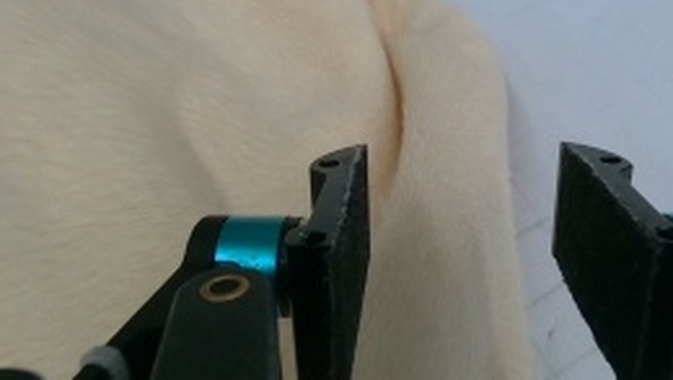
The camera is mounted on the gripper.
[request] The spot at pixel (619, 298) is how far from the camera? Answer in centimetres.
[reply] roughly 7.8 cm
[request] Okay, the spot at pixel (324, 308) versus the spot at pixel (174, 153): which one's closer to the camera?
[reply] the spot at pixel (324, 308)
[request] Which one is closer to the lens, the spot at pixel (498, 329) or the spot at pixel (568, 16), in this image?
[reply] the spot at pixel (498, 329)
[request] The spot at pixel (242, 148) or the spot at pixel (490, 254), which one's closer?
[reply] the spot at pixel (490, 254)
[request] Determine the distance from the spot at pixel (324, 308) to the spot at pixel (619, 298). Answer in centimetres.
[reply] roughly 4.3 cm
